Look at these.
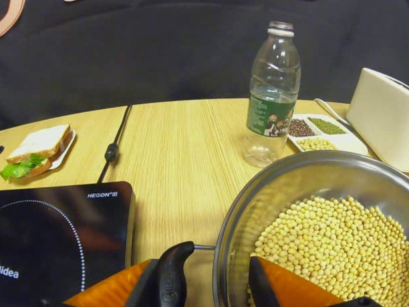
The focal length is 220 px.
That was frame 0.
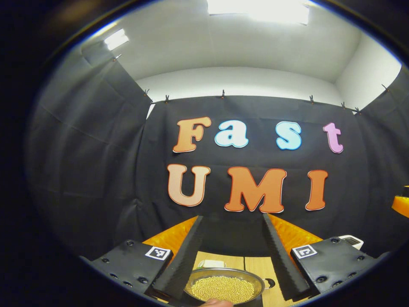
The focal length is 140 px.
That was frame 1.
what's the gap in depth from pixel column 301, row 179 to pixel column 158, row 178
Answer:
28.6cm
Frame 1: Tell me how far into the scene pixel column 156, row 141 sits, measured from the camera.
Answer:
85.4cm
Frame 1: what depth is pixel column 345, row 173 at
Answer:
43.5cm
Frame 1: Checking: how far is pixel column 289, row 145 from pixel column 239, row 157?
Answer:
28.1cm
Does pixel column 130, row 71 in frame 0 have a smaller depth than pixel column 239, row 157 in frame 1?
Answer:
Yes
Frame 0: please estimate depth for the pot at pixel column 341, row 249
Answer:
16.5cm
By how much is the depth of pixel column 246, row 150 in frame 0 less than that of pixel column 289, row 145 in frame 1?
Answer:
30.8cm
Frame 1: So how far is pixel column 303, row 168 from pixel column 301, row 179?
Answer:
5.9cm
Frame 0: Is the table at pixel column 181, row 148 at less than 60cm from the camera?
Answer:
Yes
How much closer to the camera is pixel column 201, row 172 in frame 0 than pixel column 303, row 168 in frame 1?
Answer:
25.0cm
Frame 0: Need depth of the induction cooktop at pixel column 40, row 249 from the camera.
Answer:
13.5cm
